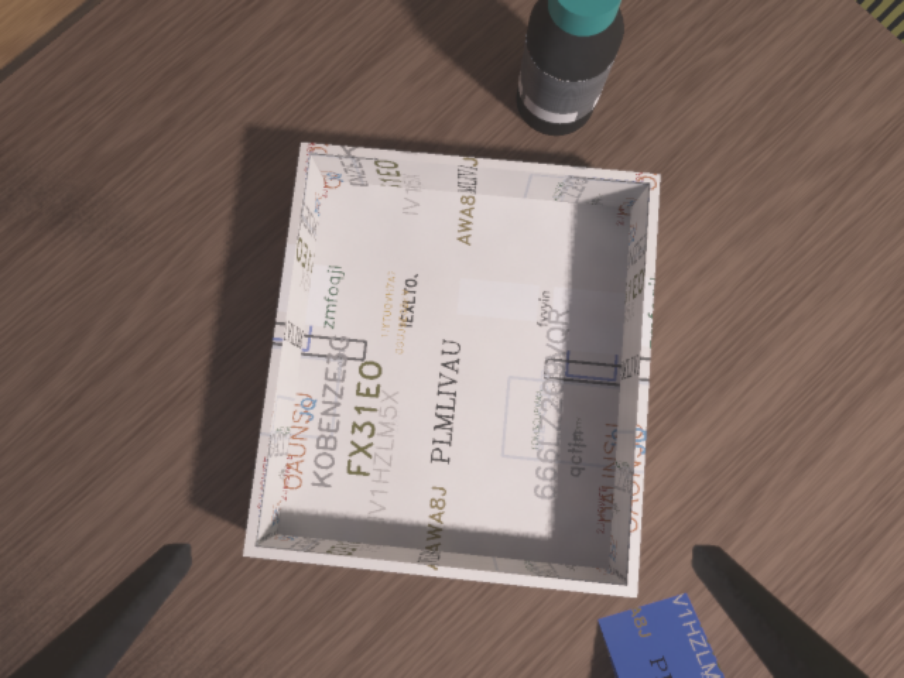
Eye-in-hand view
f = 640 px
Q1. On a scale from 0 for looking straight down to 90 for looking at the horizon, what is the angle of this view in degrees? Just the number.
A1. 8

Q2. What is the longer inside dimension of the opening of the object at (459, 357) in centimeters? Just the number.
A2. 18.5

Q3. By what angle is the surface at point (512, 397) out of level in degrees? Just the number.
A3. 0

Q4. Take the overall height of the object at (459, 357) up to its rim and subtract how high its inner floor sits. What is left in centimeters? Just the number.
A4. 3.5

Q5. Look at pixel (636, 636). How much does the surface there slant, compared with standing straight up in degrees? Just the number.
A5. 62

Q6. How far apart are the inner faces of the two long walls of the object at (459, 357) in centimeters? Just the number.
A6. 16.4

